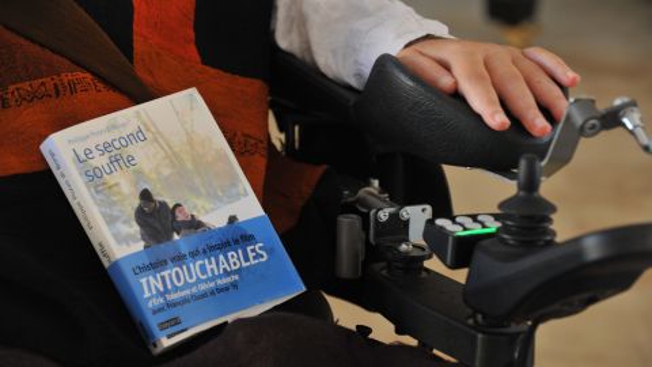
<question>Is the book seen at (171, 216) less than 3 feet from the camera?</question>
<answer>Nope.</answer>
<question>How far are the black padded armrest seen at (402, 114) and the spot at (102, 234) from each other?</question>
<answer>About 0.9 feet.</answer>
<question>Tell me how far it is between the book seen at (171, 216) and the joystick seen at (527, 210).</question>
<answer>About 1.0 feet.</answer>
<question>Report the depth value at the joystick seen at (527, 210).</question>
<answer>About 3.9 feet.</answer>
<question>how far away is the black padded armrest seen at (402, 114) from the camera in this shot</question>
<answer>About 4.4 feet.</answer>
